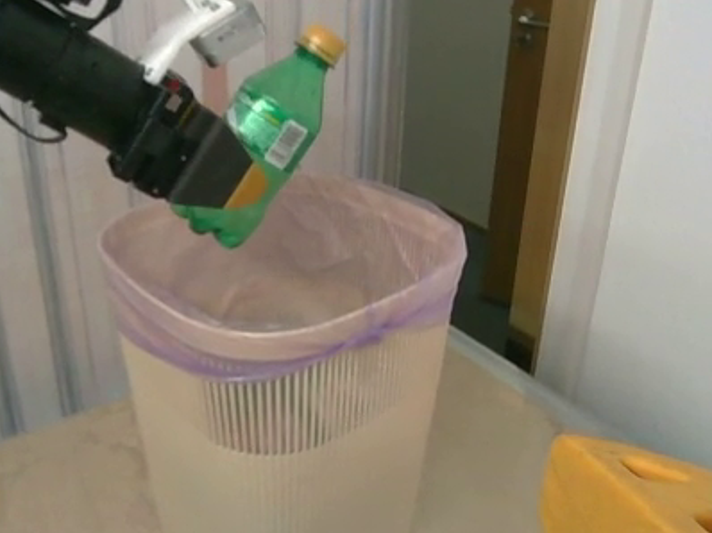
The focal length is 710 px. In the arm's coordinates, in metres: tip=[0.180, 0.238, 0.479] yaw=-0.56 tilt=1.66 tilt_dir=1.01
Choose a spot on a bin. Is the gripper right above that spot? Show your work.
Bin: at (283, 433)
Spot straight below the gripper: below the image
Offset right in the image ≈ 0.005 m
Offset up in the image ≈ 0.309 m
Image right, in the arm's axes = (cos(yaw), sin(yaw)) = (cos(-0.56), sin(-0.56)) = (0.847, -0.531)
Image up, in the arm's axes = (-sin(yaw), cos(yaw)) = (0.531, 0.847)
Move = offset right × image right + offset up × image up = 0.005 × (0.847, -0.531) + 0.309 × (0.531, 0.847) = (0.168, 0.259) m
Target = tip + move = (0.180, 0.238) + (0.168, 0.259) = (0.348, 0.497) m
Distance to move = √(0.168² + 0.259²) = 0.309 m
Lined up (within 0.02 m)? 0.309 ≥ 0.02, so no
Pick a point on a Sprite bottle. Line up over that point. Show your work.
Sprite bottle: at (274, 129)
Spot straight below the gripper: below the image
Offset right in the image ≈ 0.001 m
Offset up in the image ≈ 0.349 m
Image right, in the arm's axes = (cos(yaw), sin(yaw)) = (cos(-0.56), sin(-0.56)) = (0.847, -0.531)
Image up, in the arm's axes = (-sin(yaw), cos(yaw)) = (0.531, 0.847)
Move = offset right × image right + offset up × image up = 0.001 × (0.847, -0.531) + 0.349 × (0.531, 0.847) = (0.186, 0.295) m
Target = tip + move = (0.180, 0.238) + (0.186, 0.295) = (0.366, 0.533) m
Distance to move = √(0.186² + 0.295²) = 0.349 m
Lined up before moving (within 0.02 m)? 0.349 ≥ 0.02, so no
